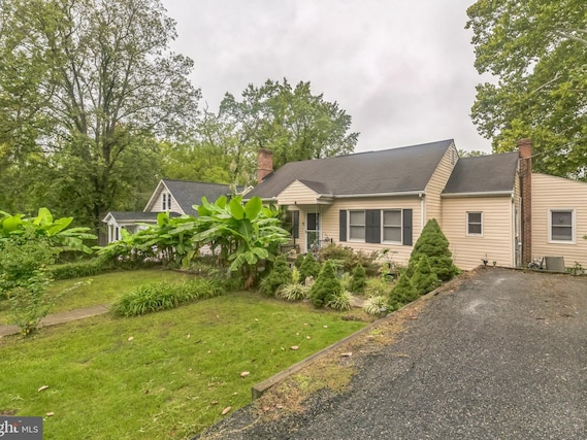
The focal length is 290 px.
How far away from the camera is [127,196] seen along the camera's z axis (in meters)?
22.3

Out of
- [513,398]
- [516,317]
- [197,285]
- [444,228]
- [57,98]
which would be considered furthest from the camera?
[57,98]

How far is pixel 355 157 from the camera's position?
51.2ft

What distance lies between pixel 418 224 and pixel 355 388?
28.4 feet

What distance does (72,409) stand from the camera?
3.15m

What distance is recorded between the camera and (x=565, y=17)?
12.3 metres

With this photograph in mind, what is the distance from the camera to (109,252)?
1188 cm

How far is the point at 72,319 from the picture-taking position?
6.59 meters

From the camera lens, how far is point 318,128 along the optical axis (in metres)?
27.1

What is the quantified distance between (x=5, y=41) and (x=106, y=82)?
4486 mm

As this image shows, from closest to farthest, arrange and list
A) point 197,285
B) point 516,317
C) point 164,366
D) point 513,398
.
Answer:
point 513,398 → point 164,366 → point 516,317 → point 197,285

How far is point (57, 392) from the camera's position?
3.53 m

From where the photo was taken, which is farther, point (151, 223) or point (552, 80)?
point (151, 223)

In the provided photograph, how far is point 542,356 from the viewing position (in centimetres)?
350

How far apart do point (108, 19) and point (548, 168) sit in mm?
26171

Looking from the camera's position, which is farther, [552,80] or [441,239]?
[552,80]

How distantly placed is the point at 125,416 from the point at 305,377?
1821 millimetres

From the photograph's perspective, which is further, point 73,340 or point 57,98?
point 57,98

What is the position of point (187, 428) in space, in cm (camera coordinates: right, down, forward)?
(-97, 190, 271)

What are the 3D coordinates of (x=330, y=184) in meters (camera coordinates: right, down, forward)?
(1.75, -1.65, 13.70)

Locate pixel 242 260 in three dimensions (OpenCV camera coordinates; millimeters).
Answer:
(-1372, 1096, 8088)

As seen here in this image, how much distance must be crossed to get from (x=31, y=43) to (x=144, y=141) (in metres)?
7.00

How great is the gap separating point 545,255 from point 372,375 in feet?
39.4
